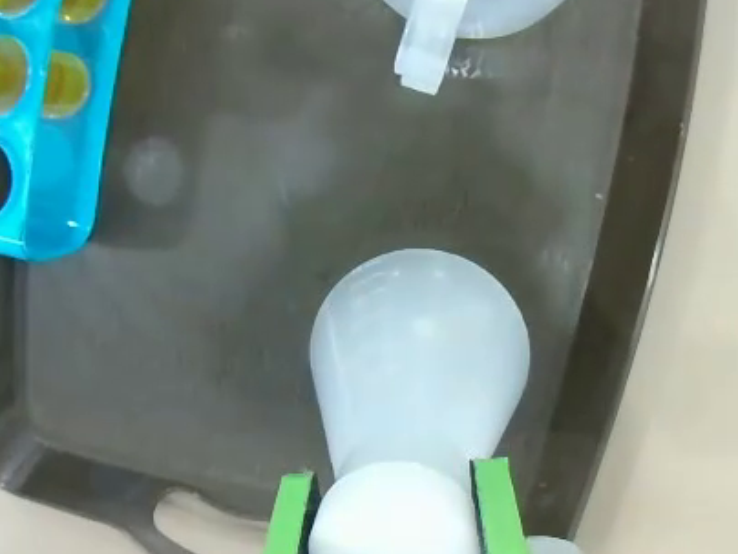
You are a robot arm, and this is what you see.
The depth of the spot at column 145, row 390 is 28.8 cm.
Of the blue rack near column 24, row 152 and the spot at column 189, row 66, the shallower in depth is the blue rack near column 24, row 152.
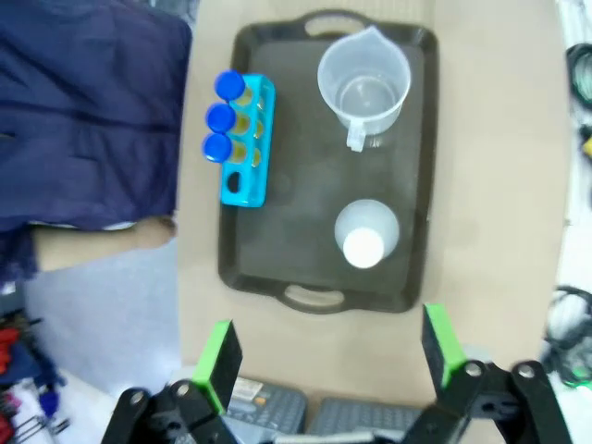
The depth of the rack near column 248, row 139 is 41.2 cm.
Of the spot at column 404, row 368 and the spot at column 214, row 370, the shallower in depth is the spot at column 214, row 370.
